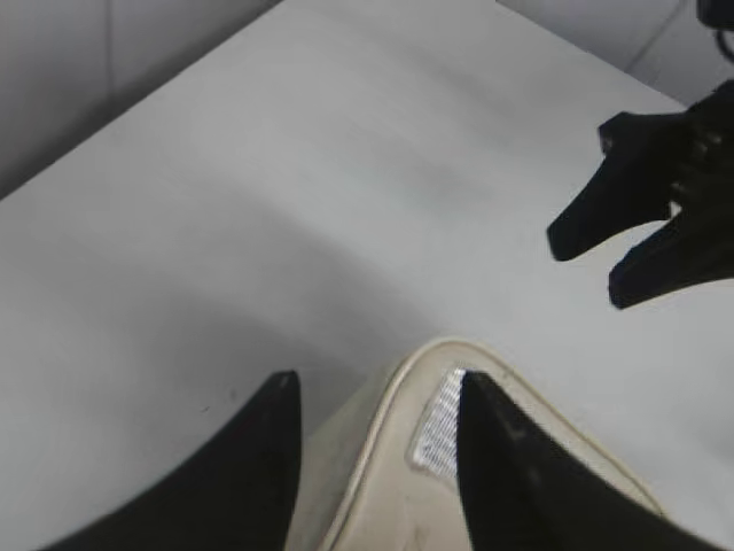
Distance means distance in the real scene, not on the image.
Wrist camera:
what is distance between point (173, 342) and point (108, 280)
6.5 cm.
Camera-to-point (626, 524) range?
6.8 cm.
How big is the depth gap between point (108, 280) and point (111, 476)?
6.6 cm.
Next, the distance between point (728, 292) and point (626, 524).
61.0 cm.
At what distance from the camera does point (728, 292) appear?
57.7 cm.
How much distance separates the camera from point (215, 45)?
66.7 cm.
